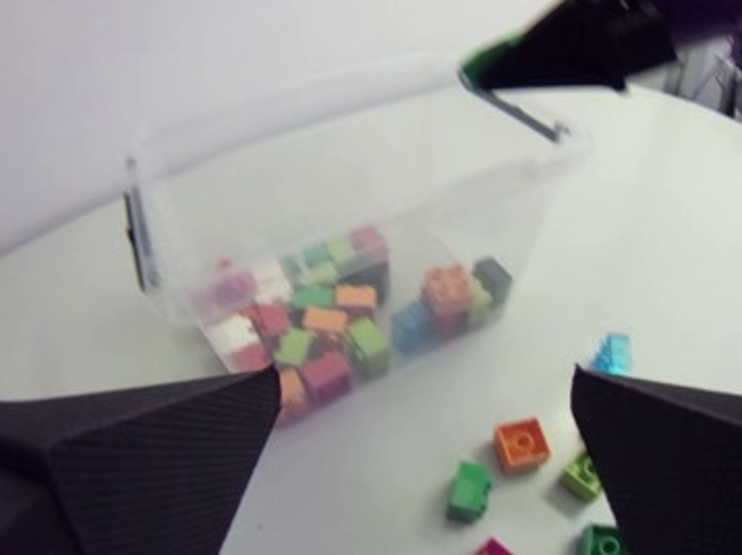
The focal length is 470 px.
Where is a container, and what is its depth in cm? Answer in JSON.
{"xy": [334, 203], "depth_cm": 41.1}
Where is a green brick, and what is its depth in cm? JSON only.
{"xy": [469, 493], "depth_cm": 26.3}
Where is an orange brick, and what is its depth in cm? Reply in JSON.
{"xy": [519, 437], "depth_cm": 30.4}
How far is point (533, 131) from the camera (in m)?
0.34
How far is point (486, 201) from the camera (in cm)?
25.3
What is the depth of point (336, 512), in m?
0.28
